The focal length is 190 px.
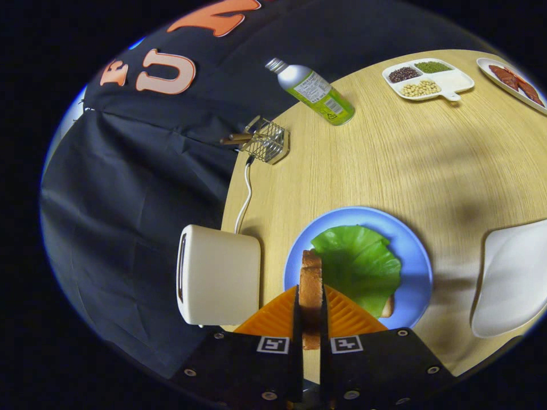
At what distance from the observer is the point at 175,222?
0.862m

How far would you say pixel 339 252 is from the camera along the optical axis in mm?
205

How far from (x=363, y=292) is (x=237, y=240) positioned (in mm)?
245

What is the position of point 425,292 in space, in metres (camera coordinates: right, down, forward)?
(0.142, 0.098, 0.116)

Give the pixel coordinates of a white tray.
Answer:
(519, 276)

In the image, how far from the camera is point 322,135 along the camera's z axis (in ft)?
1.170

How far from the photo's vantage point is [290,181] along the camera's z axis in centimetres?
39.1

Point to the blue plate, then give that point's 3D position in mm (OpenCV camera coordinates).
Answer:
(417, 256), at (141, 60, 139)

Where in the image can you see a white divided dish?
[428,78]

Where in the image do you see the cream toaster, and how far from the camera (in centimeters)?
(219,275), 29.9 centimeters

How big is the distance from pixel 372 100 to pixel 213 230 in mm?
408

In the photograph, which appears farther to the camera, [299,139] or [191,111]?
[191,111]

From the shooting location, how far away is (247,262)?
338 mm

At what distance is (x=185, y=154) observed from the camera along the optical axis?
35.94 inches

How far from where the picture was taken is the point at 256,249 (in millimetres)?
361

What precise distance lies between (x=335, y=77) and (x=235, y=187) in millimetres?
533

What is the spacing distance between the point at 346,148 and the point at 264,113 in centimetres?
61.9

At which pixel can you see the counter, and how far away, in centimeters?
[397, 159], 20.6 centimeters

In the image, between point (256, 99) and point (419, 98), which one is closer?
point (419, 98)

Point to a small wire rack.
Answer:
(267,140)

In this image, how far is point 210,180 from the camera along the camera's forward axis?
99.9 cm

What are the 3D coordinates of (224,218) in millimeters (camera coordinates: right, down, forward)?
(-168, 53, 625)

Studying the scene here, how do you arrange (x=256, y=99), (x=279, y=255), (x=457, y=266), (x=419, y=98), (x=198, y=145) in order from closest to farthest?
1. (x=457, y=266)
2. (x=419, y=98)
3. (x=279, y=255)
4. (x=256, y=99)
5. (x=198, y=145)
